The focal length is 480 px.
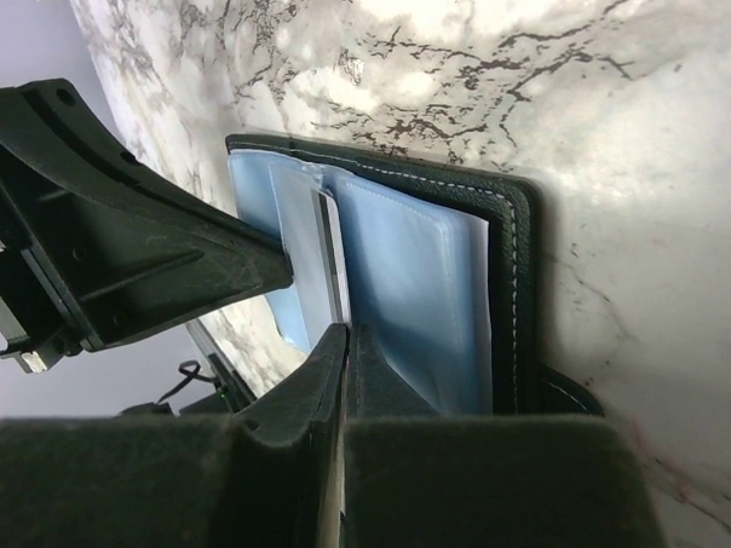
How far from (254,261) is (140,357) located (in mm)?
692

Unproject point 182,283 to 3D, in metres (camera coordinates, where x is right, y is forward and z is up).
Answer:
(-0.074, 0.192, -0.004)

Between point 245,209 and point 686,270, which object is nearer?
point 686,270

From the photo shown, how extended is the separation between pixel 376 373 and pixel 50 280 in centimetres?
14.4

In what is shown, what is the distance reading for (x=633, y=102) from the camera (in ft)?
0.216

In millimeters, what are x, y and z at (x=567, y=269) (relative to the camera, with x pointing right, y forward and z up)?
(37, 87, 1)

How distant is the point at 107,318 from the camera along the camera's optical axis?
0.190 metres

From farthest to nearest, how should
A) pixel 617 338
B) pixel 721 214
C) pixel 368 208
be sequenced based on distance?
1. pixel 368 208
2. pixel 617 338
3. pixel 721 214

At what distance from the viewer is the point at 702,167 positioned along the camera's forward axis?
0.202ft

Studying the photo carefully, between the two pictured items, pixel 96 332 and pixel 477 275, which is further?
pixel 96 332

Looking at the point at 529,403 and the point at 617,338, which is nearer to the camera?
the point at 617,338

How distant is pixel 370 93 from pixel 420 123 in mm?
20

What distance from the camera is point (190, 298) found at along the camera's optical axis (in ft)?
0.641

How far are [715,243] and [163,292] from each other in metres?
0.184

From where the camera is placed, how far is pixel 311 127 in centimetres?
15.3

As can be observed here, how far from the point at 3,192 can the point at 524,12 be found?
17.4 centimetres

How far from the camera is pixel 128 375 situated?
78.2 cm

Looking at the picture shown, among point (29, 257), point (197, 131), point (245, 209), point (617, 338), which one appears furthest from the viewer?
point (197, 131)

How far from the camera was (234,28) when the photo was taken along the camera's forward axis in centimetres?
17.6

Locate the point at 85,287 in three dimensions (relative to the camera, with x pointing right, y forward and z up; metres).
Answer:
(-0.108, 0.183, -0.005)

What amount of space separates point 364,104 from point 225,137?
0.438 feet

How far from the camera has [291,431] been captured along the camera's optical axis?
0.227 ft

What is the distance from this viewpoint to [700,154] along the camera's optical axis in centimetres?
6.1
